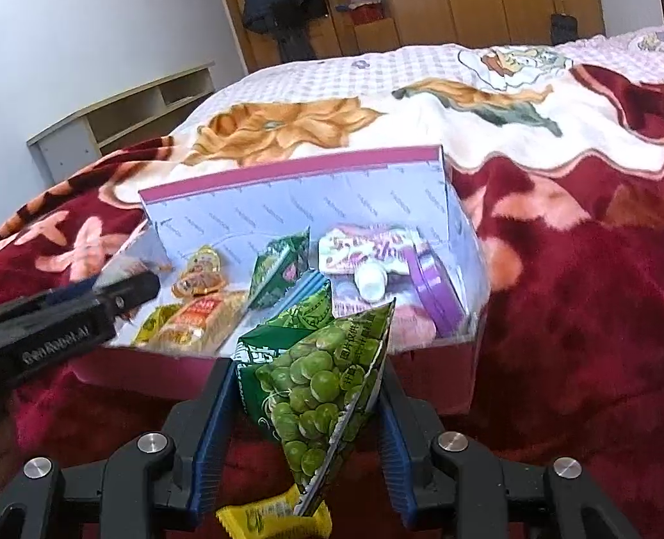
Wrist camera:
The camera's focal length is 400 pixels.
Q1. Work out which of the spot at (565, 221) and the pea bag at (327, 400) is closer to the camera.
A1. The pea bag at (327, 400) sits closer.

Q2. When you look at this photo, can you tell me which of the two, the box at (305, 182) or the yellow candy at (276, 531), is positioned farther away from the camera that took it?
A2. The box is the more distant one.

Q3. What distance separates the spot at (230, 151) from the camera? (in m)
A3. The spot at (230, 151) sits about 0.603 m away.

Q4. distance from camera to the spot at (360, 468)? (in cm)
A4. Close to 17.0 cm.

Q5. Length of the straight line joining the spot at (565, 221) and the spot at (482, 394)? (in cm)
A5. 13.5 cm

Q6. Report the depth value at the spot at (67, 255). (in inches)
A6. Estimated at 17.3 in.

